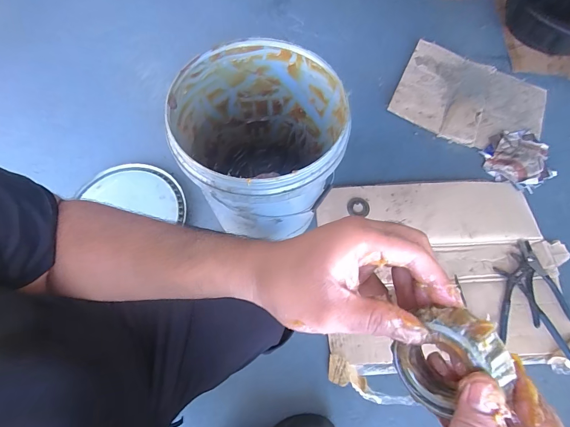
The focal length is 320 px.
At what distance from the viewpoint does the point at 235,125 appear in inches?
31.28

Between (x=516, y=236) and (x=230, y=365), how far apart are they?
0.81 meters

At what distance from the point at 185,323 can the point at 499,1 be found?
5.373ft

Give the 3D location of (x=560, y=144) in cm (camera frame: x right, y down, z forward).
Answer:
(87.0, -22.0, 104.1)

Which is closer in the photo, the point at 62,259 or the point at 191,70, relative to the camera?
the point at 62,259

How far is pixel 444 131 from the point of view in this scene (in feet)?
3.36

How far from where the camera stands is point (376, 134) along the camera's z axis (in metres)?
1.00

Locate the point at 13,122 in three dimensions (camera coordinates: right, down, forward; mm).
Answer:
(-925, -308, 1089)

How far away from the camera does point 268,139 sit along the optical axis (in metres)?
0.86

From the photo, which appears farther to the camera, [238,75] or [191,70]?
[238,75]

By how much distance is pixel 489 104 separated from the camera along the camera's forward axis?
1075 mm

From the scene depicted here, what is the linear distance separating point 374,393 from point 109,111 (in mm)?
1080

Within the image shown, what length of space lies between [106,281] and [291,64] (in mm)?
522

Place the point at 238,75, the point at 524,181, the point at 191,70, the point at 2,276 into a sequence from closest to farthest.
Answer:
the point at 2,276
the point at 191,70
the point at 238,75
the point at 524,181

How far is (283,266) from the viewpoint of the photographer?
0.22 metres

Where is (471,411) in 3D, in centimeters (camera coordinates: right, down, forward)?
(10.2, 10.8, 18.0)

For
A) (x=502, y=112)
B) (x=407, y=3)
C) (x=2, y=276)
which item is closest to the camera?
(x=2, y=276)

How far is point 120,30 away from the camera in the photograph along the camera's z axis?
1185 millimetres

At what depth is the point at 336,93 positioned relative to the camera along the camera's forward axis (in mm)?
605

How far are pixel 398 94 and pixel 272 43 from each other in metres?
0.60

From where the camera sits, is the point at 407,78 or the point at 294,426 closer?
the point at 294,426

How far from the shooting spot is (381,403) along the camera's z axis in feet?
2.25

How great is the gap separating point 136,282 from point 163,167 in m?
0.70
